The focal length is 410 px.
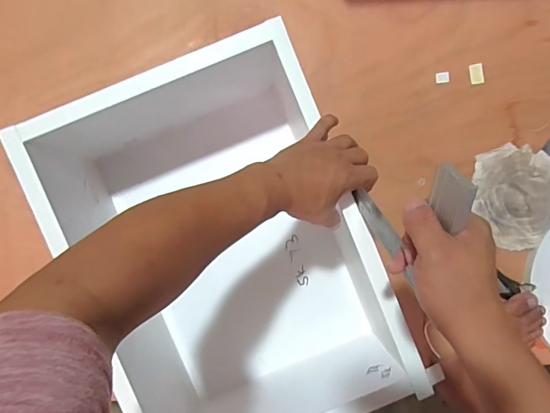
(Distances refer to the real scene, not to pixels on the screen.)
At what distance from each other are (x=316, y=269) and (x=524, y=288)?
0.365m

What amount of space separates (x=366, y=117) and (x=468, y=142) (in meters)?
0.187

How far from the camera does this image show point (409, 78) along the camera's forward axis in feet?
2.439

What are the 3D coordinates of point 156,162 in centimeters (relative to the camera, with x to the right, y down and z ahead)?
(-20.0, -7.3, 72.0)

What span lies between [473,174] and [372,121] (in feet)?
0.657

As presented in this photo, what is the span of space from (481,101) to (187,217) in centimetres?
62.5

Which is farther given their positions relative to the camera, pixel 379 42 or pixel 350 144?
pixel 379 42

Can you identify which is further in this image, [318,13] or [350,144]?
[318,13]

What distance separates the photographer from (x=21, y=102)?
72.2 centimetres

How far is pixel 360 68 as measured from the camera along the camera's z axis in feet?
2.443

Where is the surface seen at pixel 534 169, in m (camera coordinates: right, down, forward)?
(0.457, -0.064, 0.720)

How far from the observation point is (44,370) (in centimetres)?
21.2

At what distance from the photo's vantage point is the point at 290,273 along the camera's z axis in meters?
0.714

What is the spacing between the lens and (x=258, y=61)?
0.671 metres

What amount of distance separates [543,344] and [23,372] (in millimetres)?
819

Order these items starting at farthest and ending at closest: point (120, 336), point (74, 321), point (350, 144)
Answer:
point (350, 144) → point (120, 336) → point (74, 321)

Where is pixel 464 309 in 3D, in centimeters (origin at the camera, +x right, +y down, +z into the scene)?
(14.1, 7.6, 30.0)

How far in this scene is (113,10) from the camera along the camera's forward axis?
70.6 centimetres

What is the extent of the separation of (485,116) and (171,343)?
67.7cm

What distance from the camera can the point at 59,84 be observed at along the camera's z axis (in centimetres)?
71.9

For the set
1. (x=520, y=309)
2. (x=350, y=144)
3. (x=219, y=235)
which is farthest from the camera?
(x=520, y=309)

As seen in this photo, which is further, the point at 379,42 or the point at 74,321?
the point at 379,42

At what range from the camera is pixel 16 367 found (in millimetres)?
206
